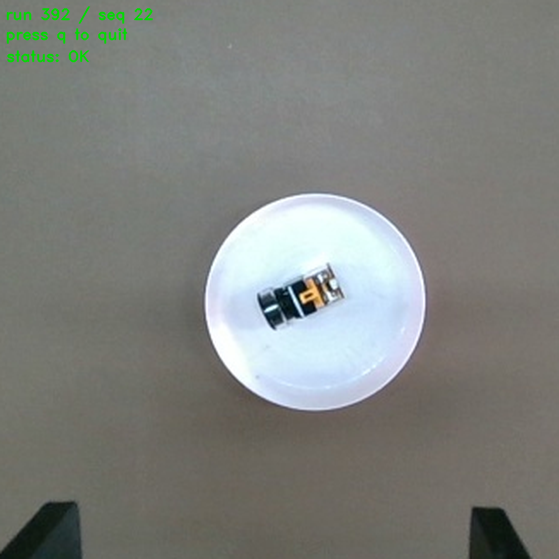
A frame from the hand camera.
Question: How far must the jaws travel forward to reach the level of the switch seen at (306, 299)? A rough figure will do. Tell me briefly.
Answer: 379 mm from the fingertips.

